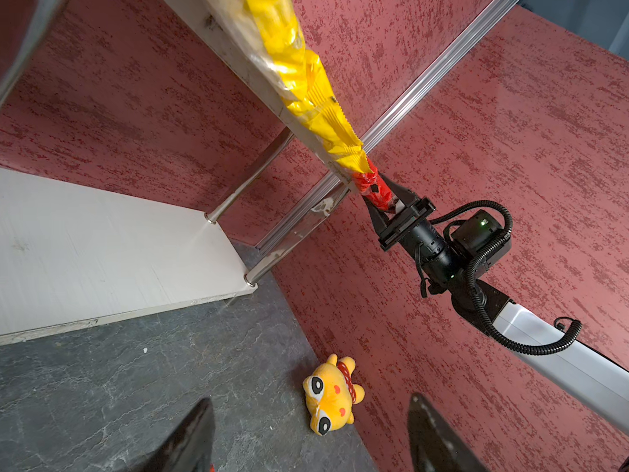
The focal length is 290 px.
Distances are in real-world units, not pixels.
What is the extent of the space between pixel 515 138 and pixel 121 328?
0.872 meters

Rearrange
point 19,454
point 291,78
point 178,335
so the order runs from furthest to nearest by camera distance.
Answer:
point 178,335, point 19,454, point 291,78

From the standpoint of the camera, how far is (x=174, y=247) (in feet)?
1.569

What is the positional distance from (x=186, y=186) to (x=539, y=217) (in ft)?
2.564

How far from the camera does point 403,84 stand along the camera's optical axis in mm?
801

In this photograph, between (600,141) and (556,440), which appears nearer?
(556,440)

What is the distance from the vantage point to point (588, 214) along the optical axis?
619 mm

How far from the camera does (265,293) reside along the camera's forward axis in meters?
0.753

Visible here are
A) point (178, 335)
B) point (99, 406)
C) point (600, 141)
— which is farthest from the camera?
point (600, 141)

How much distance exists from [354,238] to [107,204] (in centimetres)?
59.1

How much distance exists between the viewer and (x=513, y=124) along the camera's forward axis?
71.7cm

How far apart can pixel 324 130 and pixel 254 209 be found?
635 millimetres

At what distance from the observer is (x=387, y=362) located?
0.732 m

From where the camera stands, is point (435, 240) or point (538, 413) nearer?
point (435, 240)

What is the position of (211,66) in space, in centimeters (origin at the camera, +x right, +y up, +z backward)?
(-17.2, 26.2, -49.0)

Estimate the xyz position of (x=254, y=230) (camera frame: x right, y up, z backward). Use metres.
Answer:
(-0.186, 0.015, -0.896)

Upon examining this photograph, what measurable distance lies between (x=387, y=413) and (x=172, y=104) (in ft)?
2.534

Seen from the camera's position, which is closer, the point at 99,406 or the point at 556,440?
the point at 99,406

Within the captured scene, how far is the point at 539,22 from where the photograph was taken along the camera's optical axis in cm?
74.0

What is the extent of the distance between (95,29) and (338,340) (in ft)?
2.473

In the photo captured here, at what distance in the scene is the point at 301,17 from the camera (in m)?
0.513

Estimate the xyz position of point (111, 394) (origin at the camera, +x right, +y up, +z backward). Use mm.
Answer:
(-232, -168, -325)

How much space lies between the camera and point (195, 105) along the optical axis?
20.49 inches
